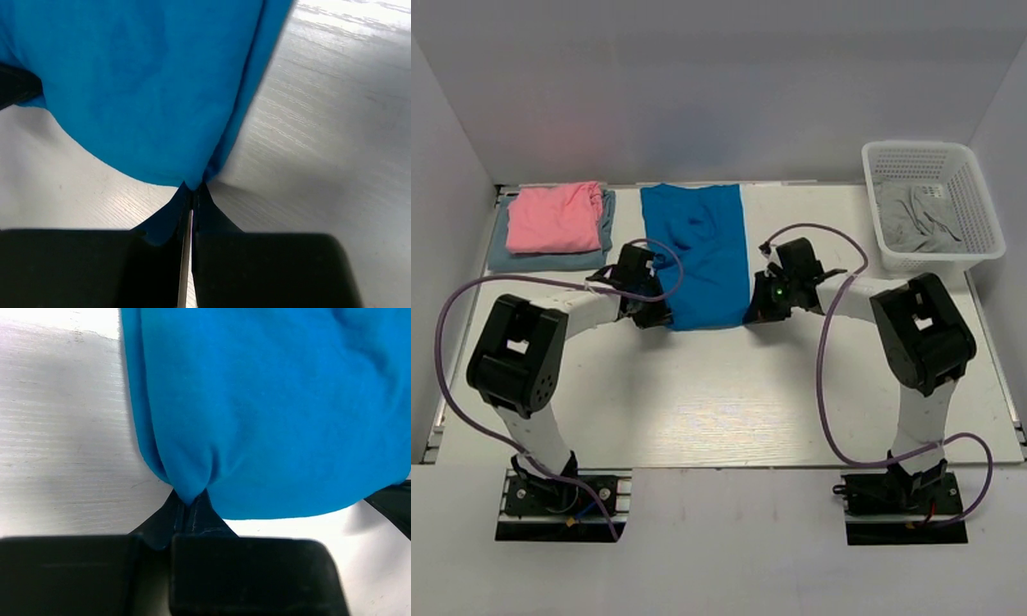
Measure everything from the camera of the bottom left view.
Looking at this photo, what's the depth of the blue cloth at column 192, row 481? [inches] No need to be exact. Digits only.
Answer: 5
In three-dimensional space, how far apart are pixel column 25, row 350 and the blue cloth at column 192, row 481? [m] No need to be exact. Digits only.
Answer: 0.09
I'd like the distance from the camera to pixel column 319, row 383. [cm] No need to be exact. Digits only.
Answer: 15
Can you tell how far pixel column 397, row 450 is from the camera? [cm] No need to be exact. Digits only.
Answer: 19
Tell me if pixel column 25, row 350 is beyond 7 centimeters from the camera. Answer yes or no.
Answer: yes
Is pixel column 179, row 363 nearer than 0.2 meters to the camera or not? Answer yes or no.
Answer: yes
